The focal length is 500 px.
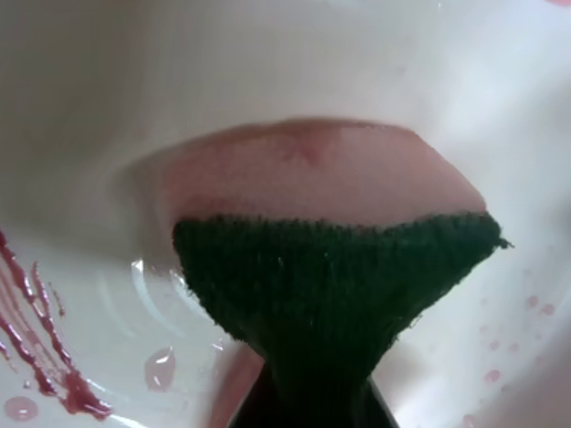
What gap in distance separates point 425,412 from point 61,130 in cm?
11.1

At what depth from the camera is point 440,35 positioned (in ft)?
0.28

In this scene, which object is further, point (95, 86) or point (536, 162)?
point (536, 162)

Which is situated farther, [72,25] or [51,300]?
[51,300]

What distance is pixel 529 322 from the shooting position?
0.12 meters

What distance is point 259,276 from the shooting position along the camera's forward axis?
7.2 cm

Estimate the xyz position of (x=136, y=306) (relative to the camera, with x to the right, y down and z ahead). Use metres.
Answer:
(-0.030, 0.019, 0.101)

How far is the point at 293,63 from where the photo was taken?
0.275 ft

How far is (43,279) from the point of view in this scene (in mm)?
94

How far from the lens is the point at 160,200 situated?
0.09 metres

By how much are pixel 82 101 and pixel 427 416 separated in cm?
11.4

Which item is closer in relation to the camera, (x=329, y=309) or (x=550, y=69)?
(x=329, y=309)

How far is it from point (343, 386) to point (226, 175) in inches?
1.49

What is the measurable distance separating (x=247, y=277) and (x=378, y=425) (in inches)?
1.05

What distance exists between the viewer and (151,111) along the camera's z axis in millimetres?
83

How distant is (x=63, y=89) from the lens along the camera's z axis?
0.08m

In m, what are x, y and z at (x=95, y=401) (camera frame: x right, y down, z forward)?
(-0.041, 0.041, 0.110)

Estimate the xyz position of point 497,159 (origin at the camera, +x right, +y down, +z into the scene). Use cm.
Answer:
(4.4, -1.1, 10.0)

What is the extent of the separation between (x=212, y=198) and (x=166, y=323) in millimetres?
36

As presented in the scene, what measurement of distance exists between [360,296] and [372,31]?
0.150 feet

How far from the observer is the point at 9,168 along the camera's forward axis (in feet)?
0.27
